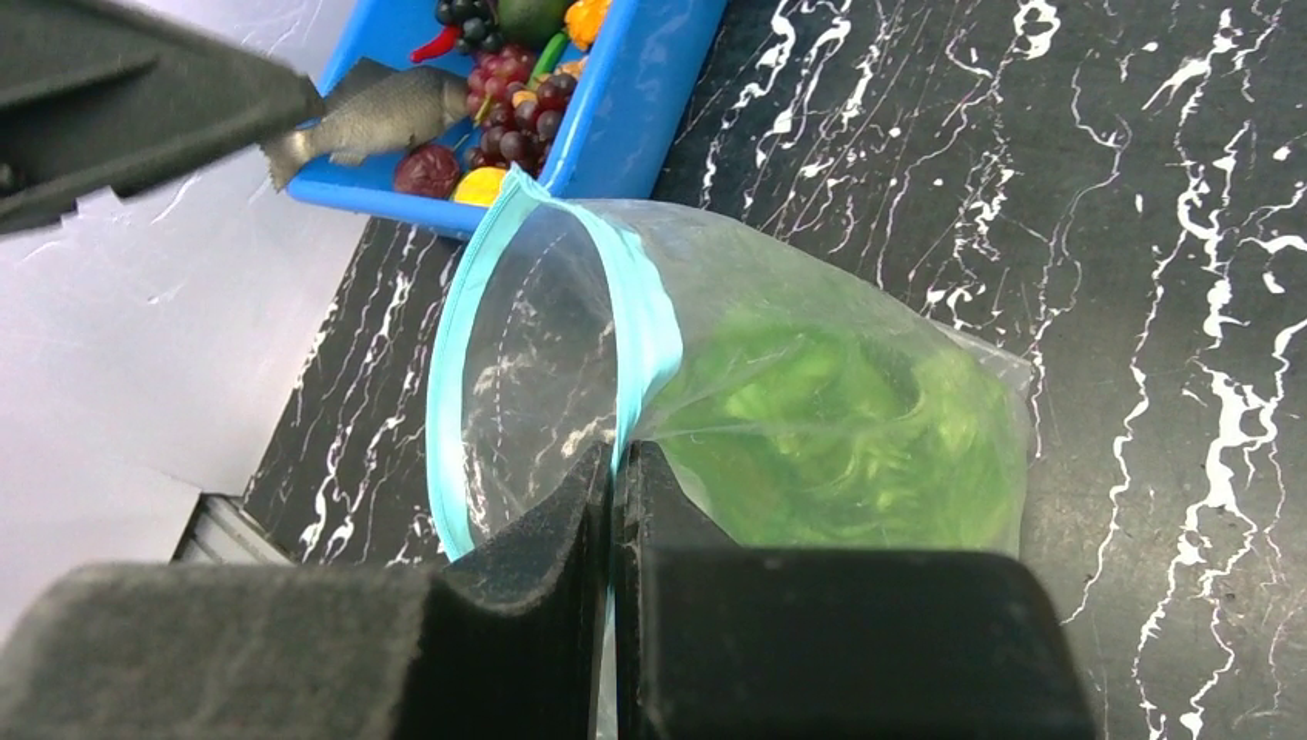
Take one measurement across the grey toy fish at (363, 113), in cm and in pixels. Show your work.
Real span ≈ 6.5 cm
Edges: (349, 72), (376, 152)
Span in the image = √((376 - 349)² + (152 - 72)²) = 84 px
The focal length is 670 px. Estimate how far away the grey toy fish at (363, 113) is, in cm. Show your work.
Depth = focal length · real span / span in the image = 670 · 6.5 / 84 = 51.8 cm
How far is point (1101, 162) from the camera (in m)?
0.36
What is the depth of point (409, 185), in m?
0.57
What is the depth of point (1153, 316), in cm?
32.6
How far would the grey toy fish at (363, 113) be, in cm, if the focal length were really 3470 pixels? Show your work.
Depth = focal length · real span / span in the image = 3470 · 6.5 / 84 = 268.5 cm
